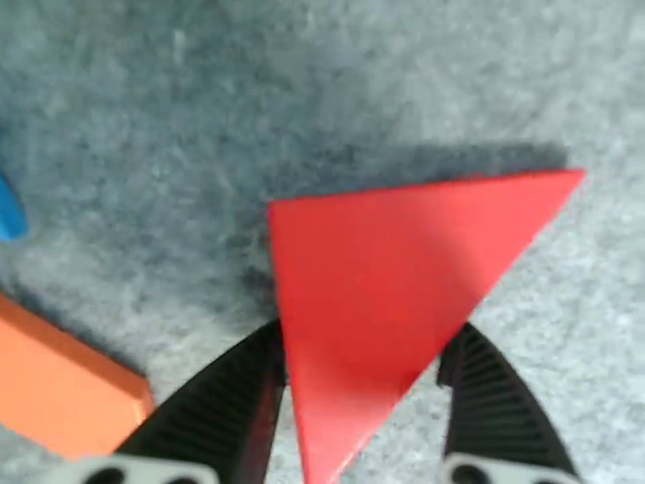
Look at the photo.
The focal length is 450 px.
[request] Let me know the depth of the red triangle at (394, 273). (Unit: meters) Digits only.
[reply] 0.088
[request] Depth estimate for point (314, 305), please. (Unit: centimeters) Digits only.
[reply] 8.9
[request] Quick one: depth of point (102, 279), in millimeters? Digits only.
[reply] 100
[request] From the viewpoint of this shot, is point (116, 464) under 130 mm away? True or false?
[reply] True
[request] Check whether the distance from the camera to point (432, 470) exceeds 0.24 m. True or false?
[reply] False
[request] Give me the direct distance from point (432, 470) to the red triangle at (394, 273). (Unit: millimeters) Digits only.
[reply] 64
